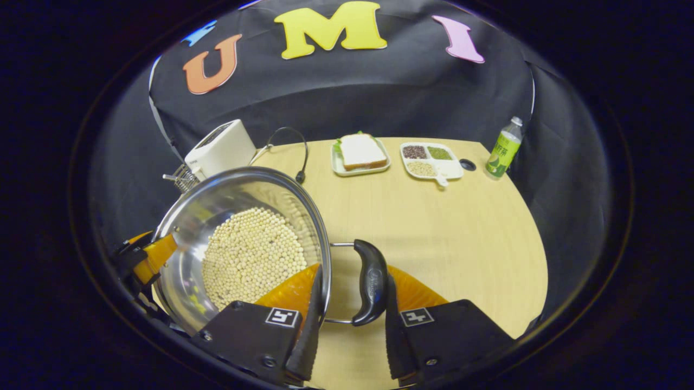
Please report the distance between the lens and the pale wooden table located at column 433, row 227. approx. 31 centimetres
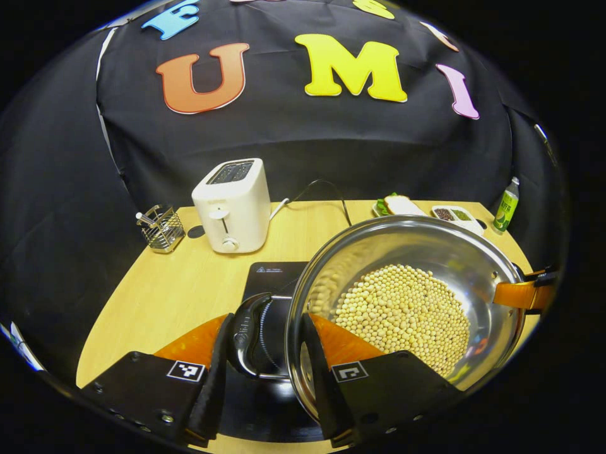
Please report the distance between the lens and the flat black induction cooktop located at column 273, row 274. approx. 29 centimetres
